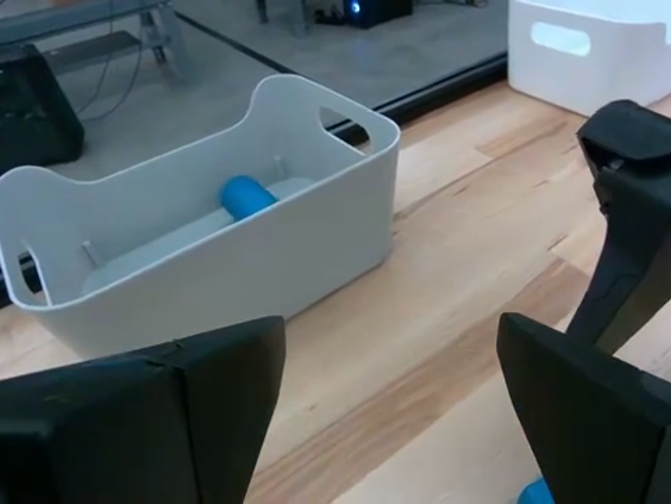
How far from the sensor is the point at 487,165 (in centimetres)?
35.0

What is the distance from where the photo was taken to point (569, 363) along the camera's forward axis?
0.076 metres

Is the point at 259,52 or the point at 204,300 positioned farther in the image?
the point at 259,52

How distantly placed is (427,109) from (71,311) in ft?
1.140

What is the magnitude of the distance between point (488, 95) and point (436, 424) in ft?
1.133

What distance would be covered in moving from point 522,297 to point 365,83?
236.2 cm

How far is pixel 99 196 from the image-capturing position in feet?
0.940

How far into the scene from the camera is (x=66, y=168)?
2.158m

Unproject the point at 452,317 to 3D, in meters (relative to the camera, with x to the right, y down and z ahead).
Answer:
(0.065, 0.036, 0.248)

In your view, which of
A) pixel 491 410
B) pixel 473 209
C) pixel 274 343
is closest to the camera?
pixel 274 343

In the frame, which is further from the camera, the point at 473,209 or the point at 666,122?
the point at 473,209

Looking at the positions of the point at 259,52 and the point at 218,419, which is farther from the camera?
the point at 259,52

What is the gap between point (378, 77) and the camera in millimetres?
2467

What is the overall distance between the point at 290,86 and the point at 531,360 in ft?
0.882

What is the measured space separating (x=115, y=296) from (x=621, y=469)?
0.567 feet

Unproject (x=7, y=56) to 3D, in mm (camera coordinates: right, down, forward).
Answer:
(-1417, -844, 1994)

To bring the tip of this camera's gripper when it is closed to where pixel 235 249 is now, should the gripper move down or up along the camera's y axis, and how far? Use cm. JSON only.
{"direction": "up", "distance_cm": 2.1}

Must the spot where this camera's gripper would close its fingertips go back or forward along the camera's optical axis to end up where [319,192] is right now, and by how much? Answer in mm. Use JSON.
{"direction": "forward", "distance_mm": 105}

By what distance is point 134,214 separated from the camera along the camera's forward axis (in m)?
0.306

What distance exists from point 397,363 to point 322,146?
0.161m

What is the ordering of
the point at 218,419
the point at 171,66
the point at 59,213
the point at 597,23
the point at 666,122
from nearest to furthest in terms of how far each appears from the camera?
the point at 218,419
the point at 666,122
the point at 59,213
the point at 597,23
the point at 171,66

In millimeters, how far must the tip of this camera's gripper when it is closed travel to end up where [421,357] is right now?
131

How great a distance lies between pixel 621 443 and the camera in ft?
0.207

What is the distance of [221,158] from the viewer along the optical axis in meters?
0.322

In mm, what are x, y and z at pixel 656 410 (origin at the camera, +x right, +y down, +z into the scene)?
(44, 22, 60)

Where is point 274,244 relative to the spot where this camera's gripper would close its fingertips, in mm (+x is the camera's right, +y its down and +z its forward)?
(-42, -24, 107)

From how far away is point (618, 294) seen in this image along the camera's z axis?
0.481ft
